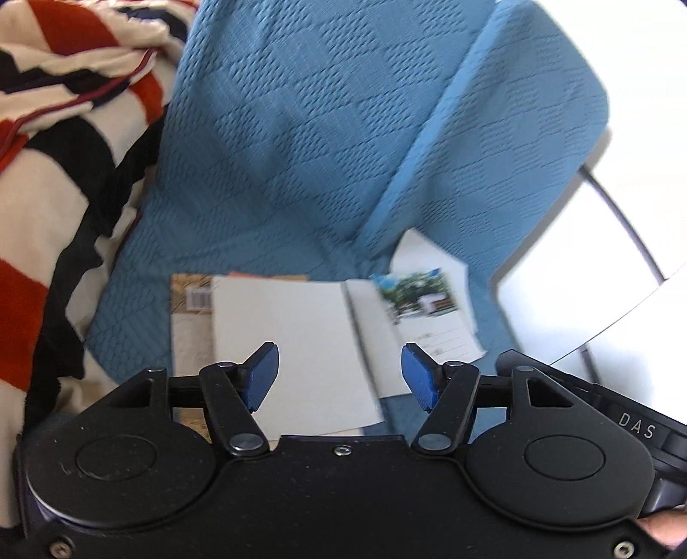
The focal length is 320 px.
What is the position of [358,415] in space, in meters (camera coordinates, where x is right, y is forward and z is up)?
(0.016, 0.329, -0.154)

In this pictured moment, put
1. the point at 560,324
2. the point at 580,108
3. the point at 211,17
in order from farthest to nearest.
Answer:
the point at 560,324 > the point at 580,108 > the point at 211,17

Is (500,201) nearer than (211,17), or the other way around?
(211,17)

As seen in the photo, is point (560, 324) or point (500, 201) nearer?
point (500, 201)

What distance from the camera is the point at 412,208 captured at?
51.9cm

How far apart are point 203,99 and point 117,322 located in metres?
0.301

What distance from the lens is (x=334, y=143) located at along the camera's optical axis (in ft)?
1.443

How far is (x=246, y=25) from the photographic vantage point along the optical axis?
11.73 inches

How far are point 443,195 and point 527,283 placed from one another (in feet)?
1.224

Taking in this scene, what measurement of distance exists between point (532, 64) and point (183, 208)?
1.870 ft

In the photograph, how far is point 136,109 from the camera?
331mm

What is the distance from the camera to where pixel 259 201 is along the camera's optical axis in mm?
483

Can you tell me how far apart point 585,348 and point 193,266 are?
2.456 feet

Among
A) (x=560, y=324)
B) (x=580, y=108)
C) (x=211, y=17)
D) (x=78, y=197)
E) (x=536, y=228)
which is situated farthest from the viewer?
(x=536, y=228)

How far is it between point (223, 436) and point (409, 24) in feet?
1.503

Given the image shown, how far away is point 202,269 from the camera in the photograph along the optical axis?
0.395 meters

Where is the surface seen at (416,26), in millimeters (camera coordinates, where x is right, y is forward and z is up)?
(96, 324, 322)

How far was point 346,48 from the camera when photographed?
1.125 ft

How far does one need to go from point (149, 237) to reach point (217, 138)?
168 mm

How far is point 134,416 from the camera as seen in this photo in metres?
0.060

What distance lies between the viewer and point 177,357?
30.8 cm

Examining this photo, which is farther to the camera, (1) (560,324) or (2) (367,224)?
(1) (560,324)

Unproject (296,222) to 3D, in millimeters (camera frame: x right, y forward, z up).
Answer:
(-77, 518, 82)
